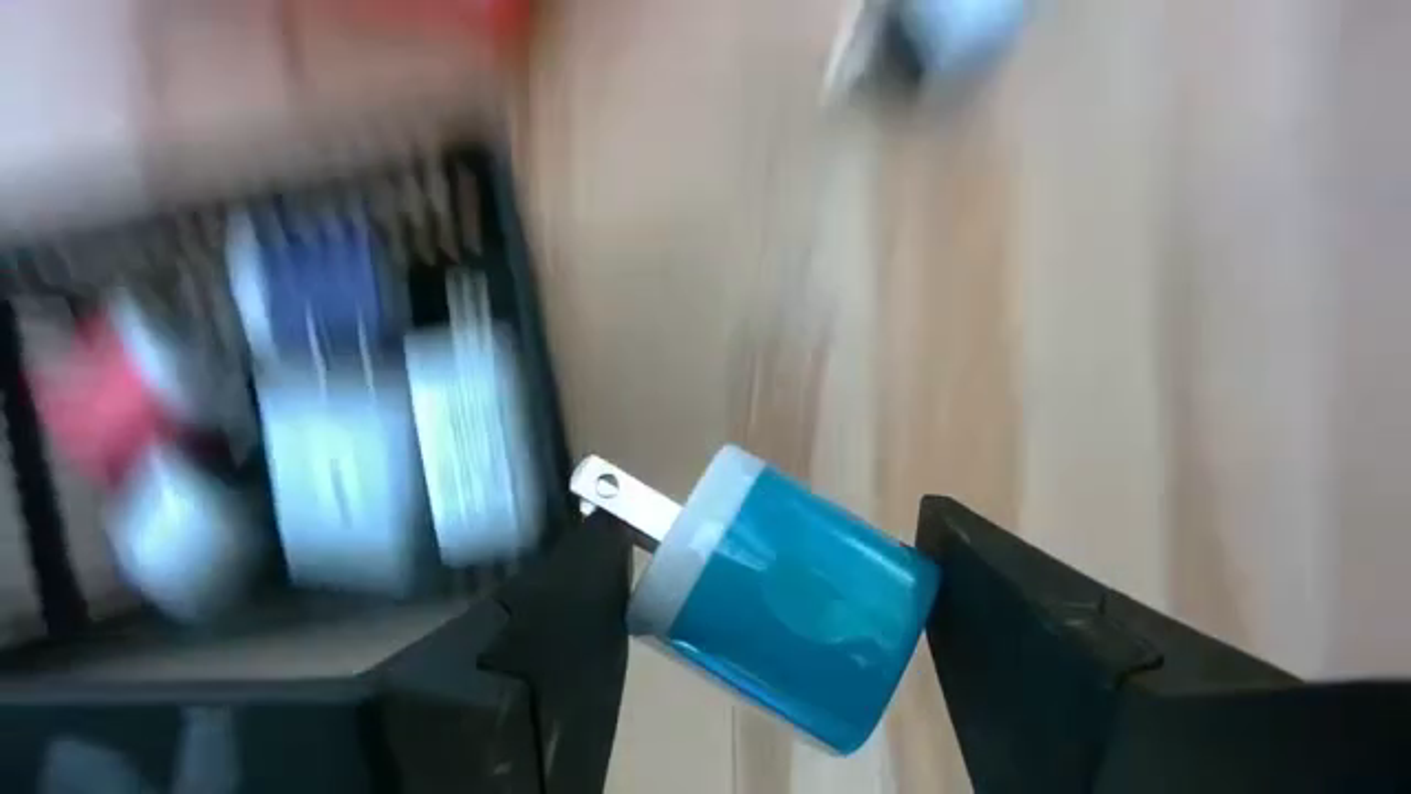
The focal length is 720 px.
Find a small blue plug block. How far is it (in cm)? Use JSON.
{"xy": [777, 601], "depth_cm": 8.5}
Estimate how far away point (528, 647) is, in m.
0.06
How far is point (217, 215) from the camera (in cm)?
17.6
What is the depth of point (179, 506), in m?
0.18
